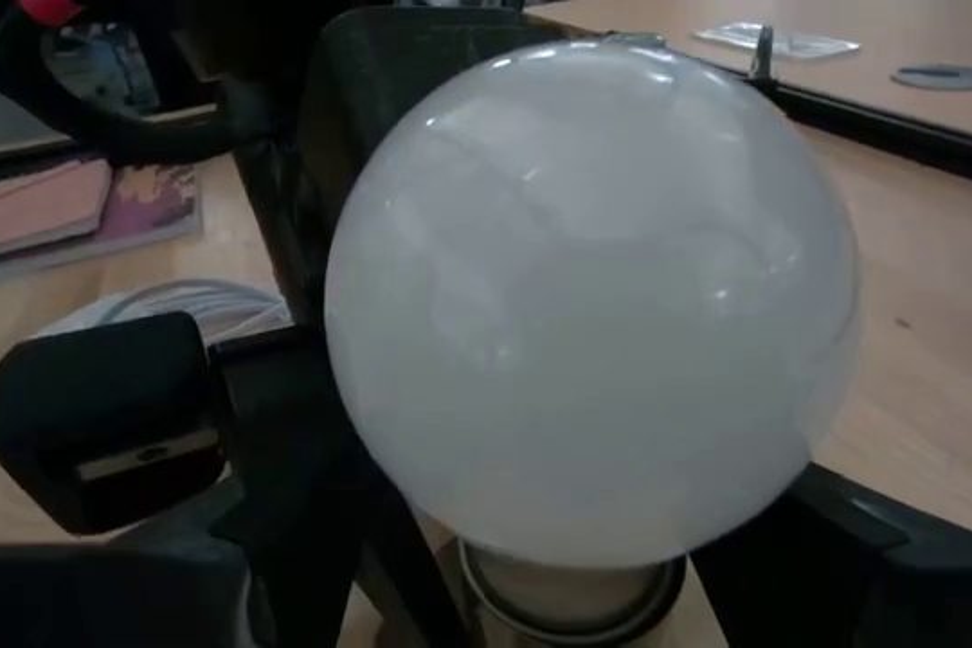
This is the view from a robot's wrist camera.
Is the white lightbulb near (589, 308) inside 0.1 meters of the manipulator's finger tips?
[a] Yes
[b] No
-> a
